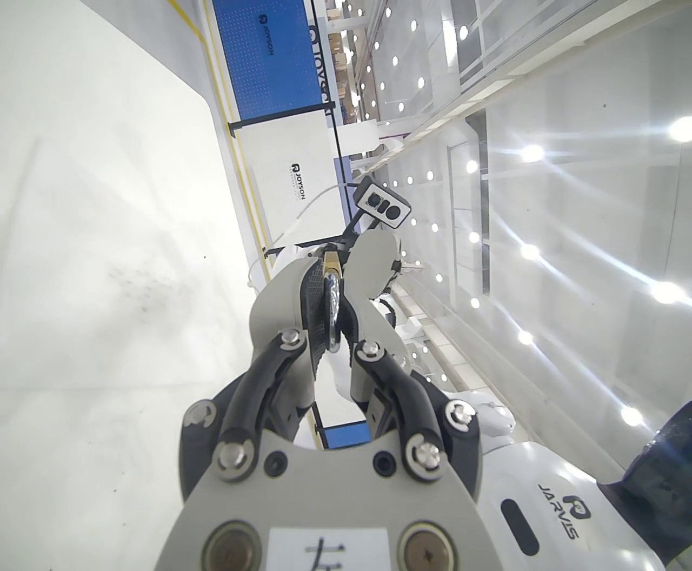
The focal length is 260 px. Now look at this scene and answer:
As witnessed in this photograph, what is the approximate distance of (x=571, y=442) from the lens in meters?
4.394

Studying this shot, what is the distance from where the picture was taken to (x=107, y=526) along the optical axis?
19.7cm

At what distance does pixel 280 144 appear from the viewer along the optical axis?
2.800 m

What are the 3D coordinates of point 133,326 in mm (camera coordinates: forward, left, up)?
(268, 217, -44)

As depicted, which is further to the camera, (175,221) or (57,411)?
(175,221)

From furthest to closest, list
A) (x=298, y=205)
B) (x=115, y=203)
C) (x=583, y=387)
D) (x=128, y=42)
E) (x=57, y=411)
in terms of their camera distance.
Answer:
(x=583, y=387) > (x=298, y=205) > (x=128, y=42) > (x=115, y=203) > (x=57, y=411)

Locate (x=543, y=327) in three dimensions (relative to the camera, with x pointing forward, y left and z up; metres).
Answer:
(4.667, -3.853, -0.789)

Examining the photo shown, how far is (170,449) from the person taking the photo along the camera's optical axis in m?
0.296

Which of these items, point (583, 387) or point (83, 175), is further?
point (583, 387)

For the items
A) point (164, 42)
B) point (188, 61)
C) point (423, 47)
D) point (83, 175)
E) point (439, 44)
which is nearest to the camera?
point (83, 175)

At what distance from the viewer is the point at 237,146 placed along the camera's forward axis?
110.08 inches

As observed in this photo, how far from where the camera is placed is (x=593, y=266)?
369.3 cm

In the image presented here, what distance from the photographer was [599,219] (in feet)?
11.490

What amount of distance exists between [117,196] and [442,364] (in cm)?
748.2

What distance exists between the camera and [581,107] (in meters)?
3.367

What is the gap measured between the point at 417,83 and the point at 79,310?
8.198m

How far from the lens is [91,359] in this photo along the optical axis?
0.215m

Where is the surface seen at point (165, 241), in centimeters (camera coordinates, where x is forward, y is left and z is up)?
(34.6, 23.4, 6.0)

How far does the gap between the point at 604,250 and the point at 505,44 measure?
3744mm

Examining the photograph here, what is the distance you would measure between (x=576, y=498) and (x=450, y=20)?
7632mm

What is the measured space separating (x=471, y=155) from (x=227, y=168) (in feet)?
16.852

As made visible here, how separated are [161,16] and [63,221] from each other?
7.862ft

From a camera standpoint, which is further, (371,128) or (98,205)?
(371,128)
